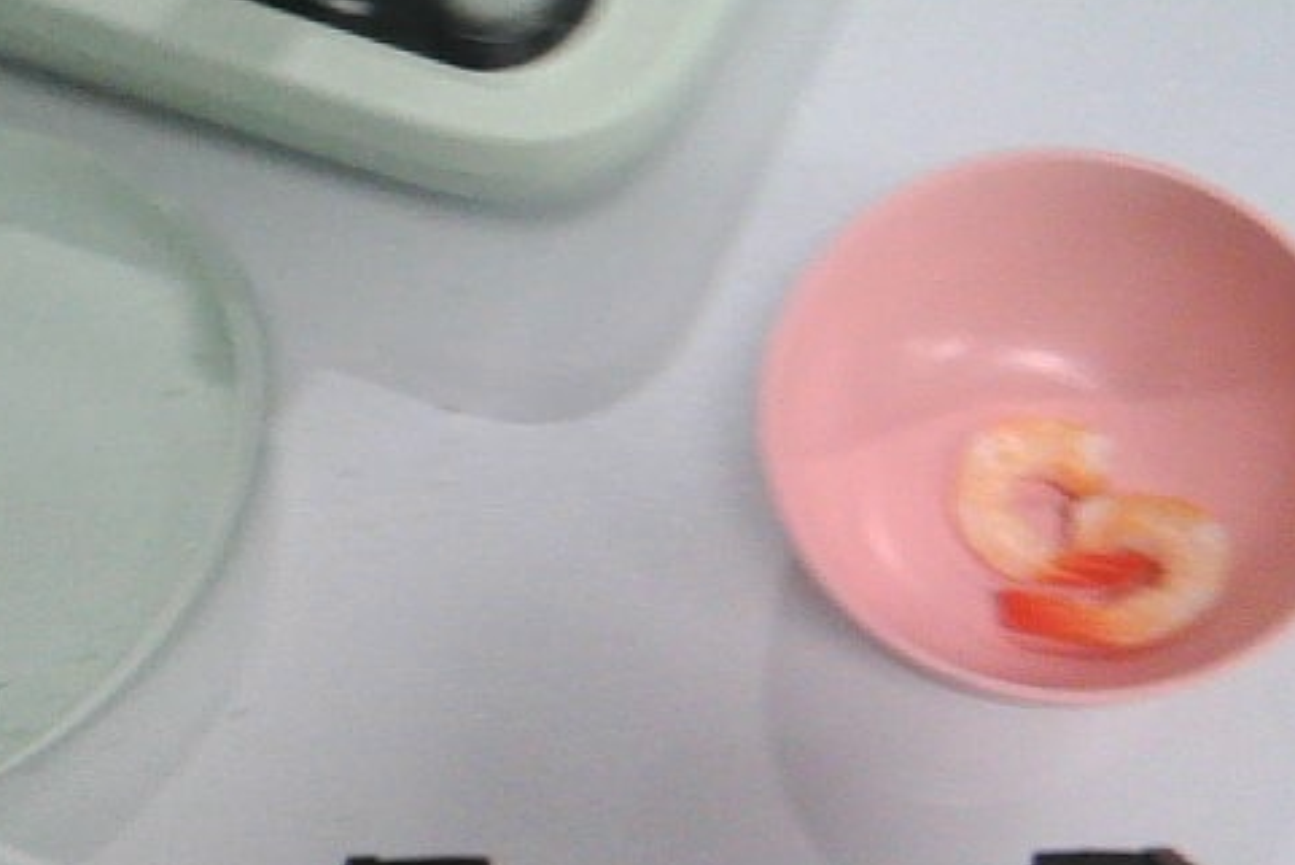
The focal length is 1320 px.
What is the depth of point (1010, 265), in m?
0.326
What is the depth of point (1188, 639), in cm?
30.4
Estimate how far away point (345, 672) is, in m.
0.325
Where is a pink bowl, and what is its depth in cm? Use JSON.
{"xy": [1097, 289], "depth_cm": 33.1}
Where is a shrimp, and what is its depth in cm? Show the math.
Pixel: (1024, 451)
Opposite edges: (973, 551), (1065, 425)
Size in the image = sqrt((1065 - 973)^2 + (551 - 425)^2) = 156 px
Actual size: about 4.0 cm
Distance from the camera = focal length * actual size / size in the image = 1320 * 4.0 / 156 = 33.8 cm
